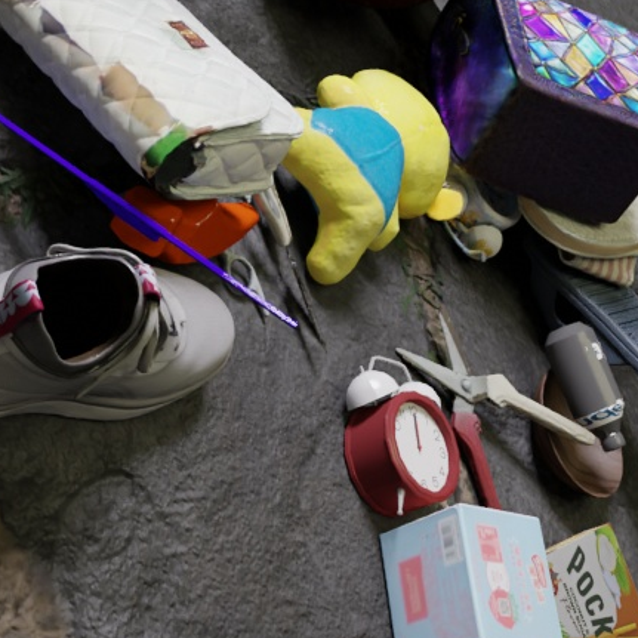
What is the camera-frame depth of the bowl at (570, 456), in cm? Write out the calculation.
Edge pixels: (536, 396), (620, 488)
Actual span across the view: about 10.8 cm
Span in the image = sqrt((620 - 536)^2 + (488 - 396)^2) = 125 px
Focal length: about 1360 px
Depth = focal length * actual span / span in the image = 1360 * 10.8 / 125 = 117.5 cm
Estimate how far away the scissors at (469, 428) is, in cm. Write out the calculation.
Edge pixels: (401, 348), (498, 509)
Actual span across the view: about 15.2 cm
Span in the image = sqrt((498 - 401)^2 + (509 - 348)^2) = 188 px
Depth = focal length * actual span / span in the image = 1360 * 15.2 / 188 = 110.0 cm
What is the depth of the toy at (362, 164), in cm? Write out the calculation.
Edge pixels: (334, 74), (378, 251)
Actual span across the view: about 14.7 cm
Span in the image = sqrt((378 - 334)^2 + (251 - 74)^2) = 182 px
Depth = focal length * actual span / span in the image = 1360 * 14.7 / 182 = 109.8 cm
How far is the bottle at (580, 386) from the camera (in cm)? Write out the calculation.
Edge pixels: (563, 325), (612, 450)
Actual span across the view: about 11.5 cm
Span in the image = sqrt((612 - 563)^2 + (450 - 325)^2) = 134 px
Depth = focal length * actual span / span in the image = 1360 * 11.5 / 134 = 116.7 cm
